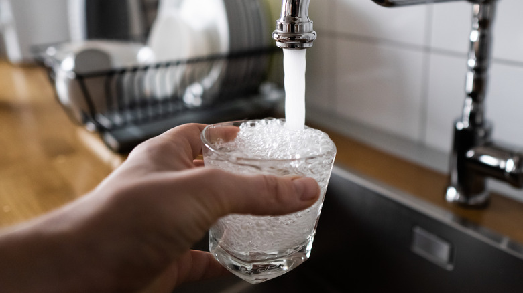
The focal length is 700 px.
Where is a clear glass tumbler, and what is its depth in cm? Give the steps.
Location: (273, 157)
Edge pixels: (261, 281), (271, 118)
Size in the image = sqrt((271 - 261)^2 + (281 - 118)^2) = 163 px
Actual size: about 10.4 cm
Depth = focal length * actual size / size in the image = 700 * 10.4 / 163 = 44.7 cm
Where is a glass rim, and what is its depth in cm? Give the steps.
Location: (255, 160)
Edge pixels: (200, 136), (334, 153)
Size in the image = sqrt((334 - 200)^2 + (153 - 136)^2) = 135 px
Actual size: about 8.5 cm
Depth = focal length * actual size / size in the image = 700 * 8.5 / 135 = 44.1 cm
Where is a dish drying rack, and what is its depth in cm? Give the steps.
Location: (166, 95)
Edge pixels: (62, 104), (277, 85)
Size in the image = sqrt((277 - 62)^2 + (104 - 85)^2) = 216 px
Actual size: about 30.4 cm
Depth = focal length * actual size / size in the image = 700 * 30.4 / 216 = 98.5 cm
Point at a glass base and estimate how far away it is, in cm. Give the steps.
Location: (261, 265)
Edge pixels: (220, 263), (308, 256)
Size in the image = sqrt((308 - 220)^2 + (263 - 256)^2) = 88 px
Actual size: about 5.7 cm
Depth = focal length * actual size / size in the image = 700 * 5.7 / 88 = 45.3 cm
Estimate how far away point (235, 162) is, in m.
0.42
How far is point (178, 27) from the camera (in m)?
1.01
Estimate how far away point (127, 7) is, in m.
1.37
